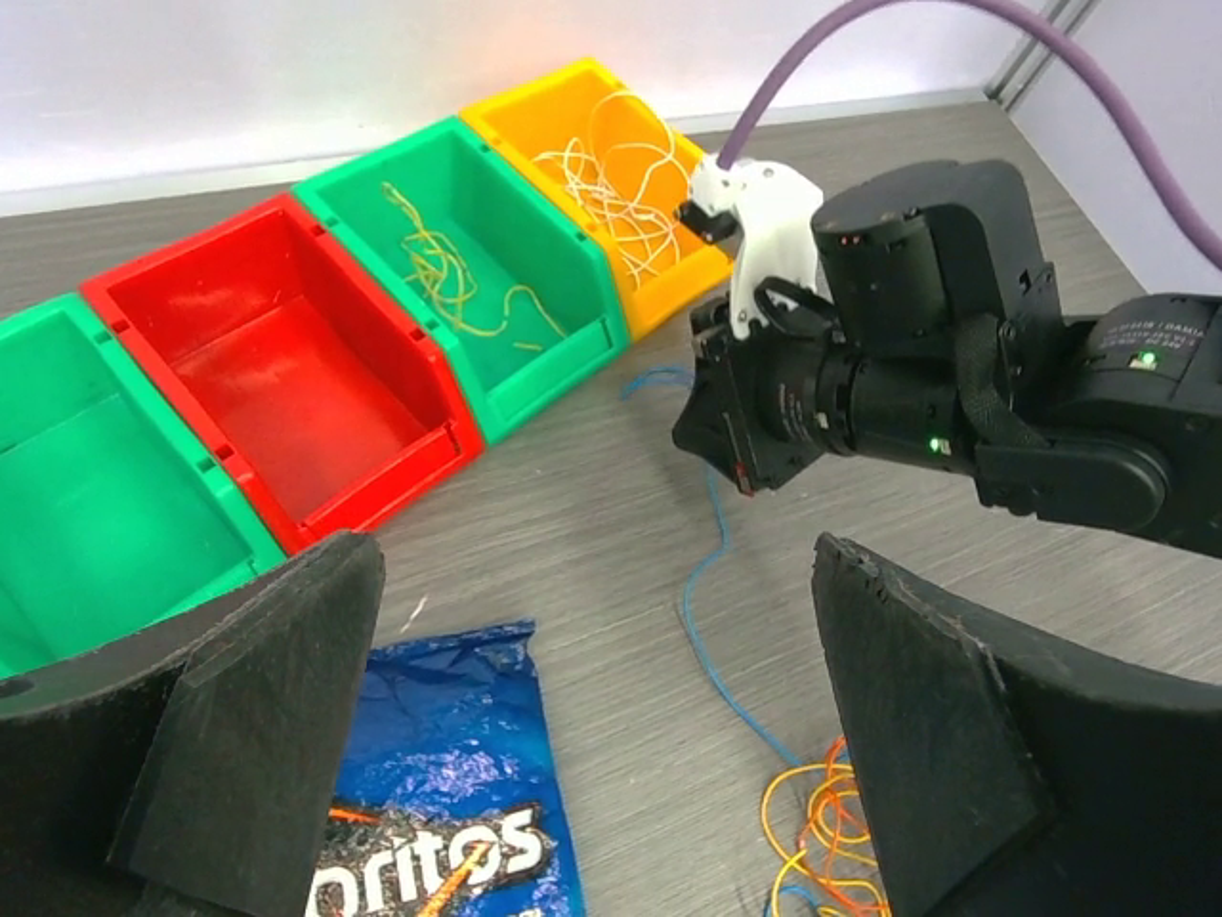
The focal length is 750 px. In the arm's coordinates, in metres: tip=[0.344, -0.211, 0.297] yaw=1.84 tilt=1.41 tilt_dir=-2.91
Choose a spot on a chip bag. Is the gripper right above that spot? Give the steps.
Chip bag: pixel (447, 826)
Spot straight below the gripper: (503, 755)
Gap right in the image: about -0.023 m
Gap up in the image: about -0.031 m
Image right, in the arm's axes = (cos(yaw), sin(yaw)) = (cos(1.84), sin(1.84)) = (-0.266, 0.964)
Image up, in the arm's axes = (-sin(yaw), cos(yaw)) = (-0.964, -0.266)
Move = gap right * image right + gap up * image up = -0.023 * (-0.266, 0.964) + (-0.031) * (-0.964, -0.266) = (0.036, -0.014) m
Target = tip + move = (0.344, -0.211) + (0.036, -0.014) = (0.380, -0.225) m
Length of the move = sqrt(0.036^2 + (-0.014)^2) = 0.039 m
Lined up (within 0.02 m)? 0.039 >= 0.02, so no
